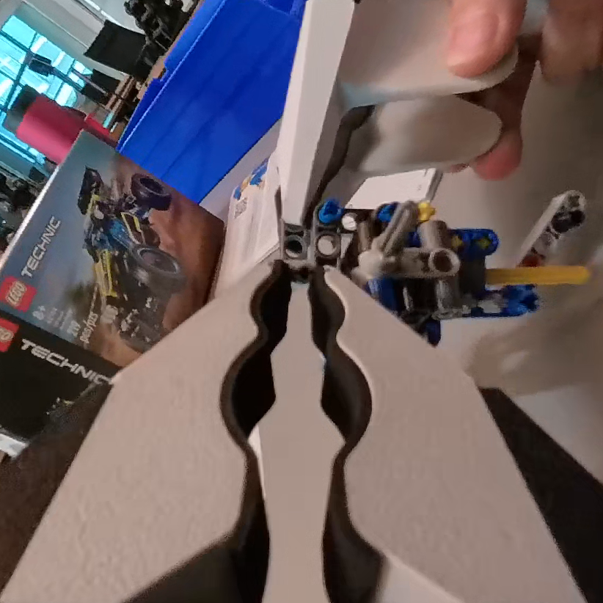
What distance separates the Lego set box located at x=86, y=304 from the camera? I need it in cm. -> 40 cm
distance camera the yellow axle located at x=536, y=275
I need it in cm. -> 16 cm
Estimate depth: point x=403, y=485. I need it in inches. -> 3 in
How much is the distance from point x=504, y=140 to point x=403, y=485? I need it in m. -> 0.15 m
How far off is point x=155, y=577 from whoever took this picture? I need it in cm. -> 6 cm
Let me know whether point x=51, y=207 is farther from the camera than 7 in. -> yes
